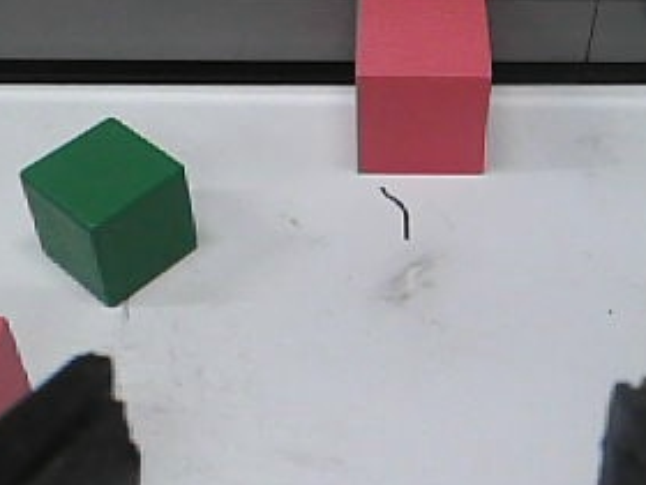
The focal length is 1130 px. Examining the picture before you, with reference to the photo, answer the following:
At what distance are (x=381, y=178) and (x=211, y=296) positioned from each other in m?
0.101

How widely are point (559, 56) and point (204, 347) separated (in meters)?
0.240

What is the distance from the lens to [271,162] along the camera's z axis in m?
0.534

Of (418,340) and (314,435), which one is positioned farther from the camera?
(418,340)

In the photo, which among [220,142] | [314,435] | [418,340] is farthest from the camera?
[220,142]

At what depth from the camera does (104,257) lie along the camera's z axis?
1.503 feet

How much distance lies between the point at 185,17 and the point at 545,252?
21.1 cm

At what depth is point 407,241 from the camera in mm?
499

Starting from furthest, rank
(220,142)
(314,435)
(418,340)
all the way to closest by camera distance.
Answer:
1. (220,142)
2. (418,340)
3. (314,435)

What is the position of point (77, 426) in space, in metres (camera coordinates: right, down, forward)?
(-0.021, 0.016, 0.101)

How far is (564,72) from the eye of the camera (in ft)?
1.871

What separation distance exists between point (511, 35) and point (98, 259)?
0.774ft

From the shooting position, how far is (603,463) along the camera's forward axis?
11.9 centimetres

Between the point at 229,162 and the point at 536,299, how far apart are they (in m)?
0.159

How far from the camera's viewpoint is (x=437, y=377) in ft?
1.474

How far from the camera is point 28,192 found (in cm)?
46.5

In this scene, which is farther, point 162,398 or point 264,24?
point 264,24

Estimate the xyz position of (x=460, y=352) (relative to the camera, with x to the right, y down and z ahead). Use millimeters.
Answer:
(55, 44, 457)

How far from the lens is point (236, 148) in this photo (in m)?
0.541

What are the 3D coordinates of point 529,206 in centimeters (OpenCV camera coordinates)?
(9.4, -1.6, 51.0)

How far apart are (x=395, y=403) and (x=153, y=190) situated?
0.420ft

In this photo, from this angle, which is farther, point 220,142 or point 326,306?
point 220,142

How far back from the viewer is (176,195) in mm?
469
